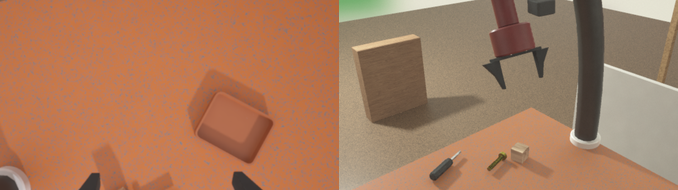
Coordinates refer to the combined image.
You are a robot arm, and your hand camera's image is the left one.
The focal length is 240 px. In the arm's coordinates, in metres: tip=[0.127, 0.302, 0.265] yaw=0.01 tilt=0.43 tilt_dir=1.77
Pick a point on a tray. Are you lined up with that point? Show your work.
Tray: pixel (234, 127)
Going straight down, the gripper lands at: (161, 128)
Error right in the picture: about 0.134 m
Error up in the picture: about 0.002 m
Picture right, in the arm's axes = (cos(yaw), sin(yaw)) = (cos(0.01), sin(0.01)) = (1.000, 0.010)
Picture up, in the arm's axes = (-sin(yaw), cos(yaw)) = (-0.010, 1.000)
Move = error right * picture right + error up * picture up = 0.134 * (1.000, 0.010) + 0.002 * (-0.010, 1.000) = (0.134, 0.003) m
Target = tip + move = (0.127, 0.302) + (0.134, 0.003) = (0.261, 0.305) m
Length of the move = sqrt(0.134^2 + 0.003^2) = 0.134 m
Lined up (within 0.02 m)? 0.134 >= 0.02, so no
